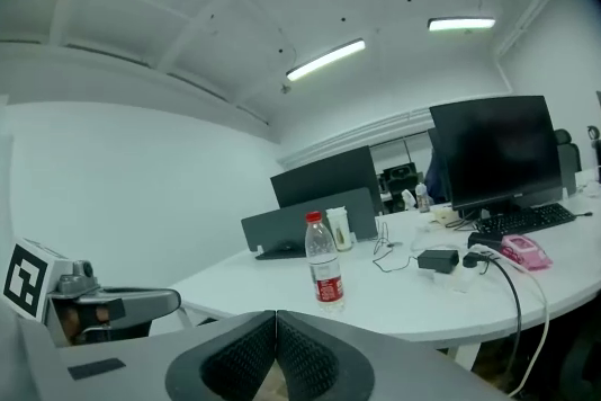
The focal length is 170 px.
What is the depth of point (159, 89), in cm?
152.1
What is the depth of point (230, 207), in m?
2.166
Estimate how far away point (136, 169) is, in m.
1.274
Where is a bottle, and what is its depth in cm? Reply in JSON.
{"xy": [323, 260], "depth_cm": 33.0}
